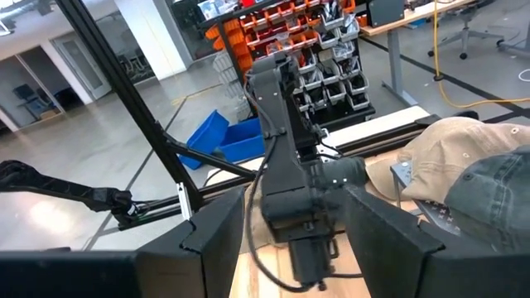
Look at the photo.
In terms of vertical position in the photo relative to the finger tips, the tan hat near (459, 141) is further up.
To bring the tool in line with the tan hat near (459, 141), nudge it right.
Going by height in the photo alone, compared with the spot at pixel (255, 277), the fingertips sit higher.
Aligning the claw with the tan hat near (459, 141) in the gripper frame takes 284 millimeters right and 73 millimeters down.
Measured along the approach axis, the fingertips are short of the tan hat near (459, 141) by 290 millimeters.
